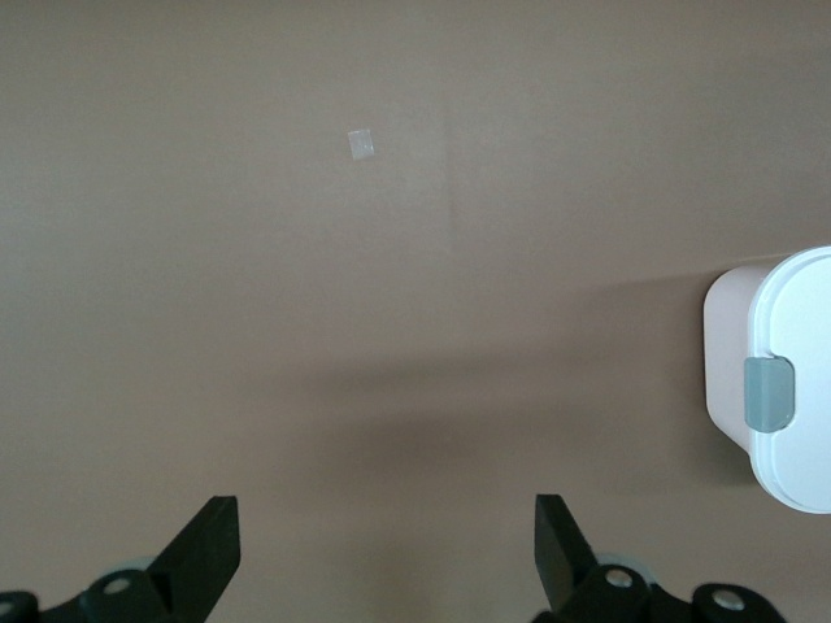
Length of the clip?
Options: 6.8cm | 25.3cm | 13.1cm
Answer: 6.8cm
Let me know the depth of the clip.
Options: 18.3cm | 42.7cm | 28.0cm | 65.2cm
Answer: 42.7cm
